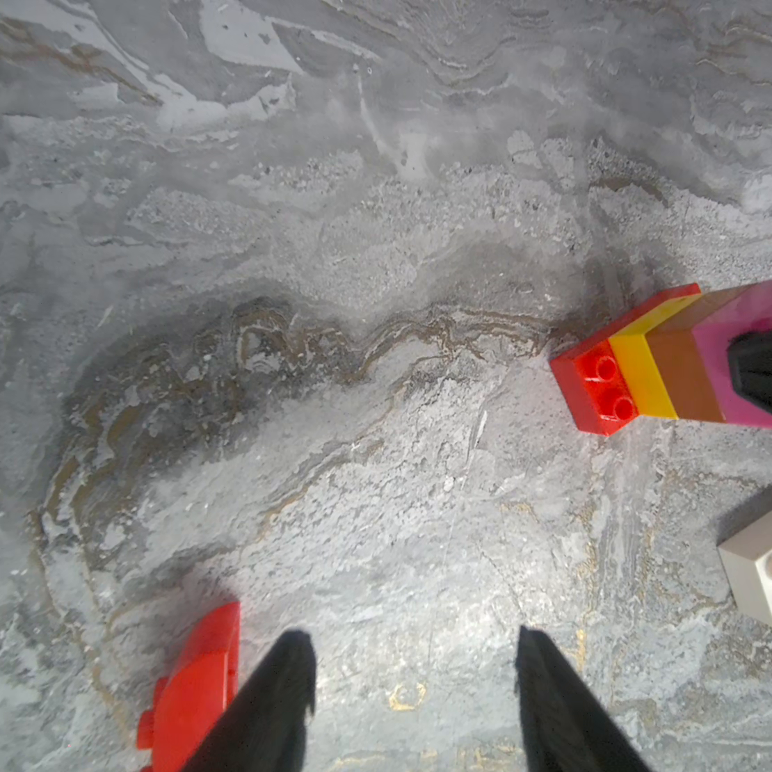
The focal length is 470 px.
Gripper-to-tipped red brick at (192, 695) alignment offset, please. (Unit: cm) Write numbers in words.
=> six centimetres to the left and four centimetres down
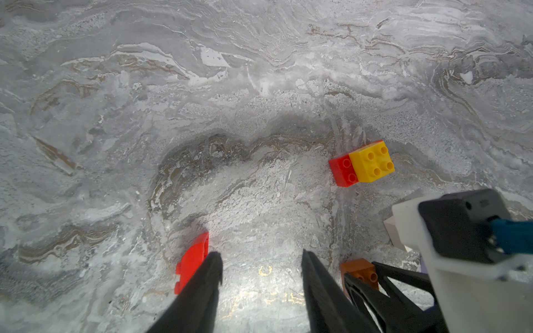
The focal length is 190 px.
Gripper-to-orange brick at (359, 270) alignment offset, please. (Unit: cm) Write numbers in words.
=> ten centimetres to the right and ten centimetres down
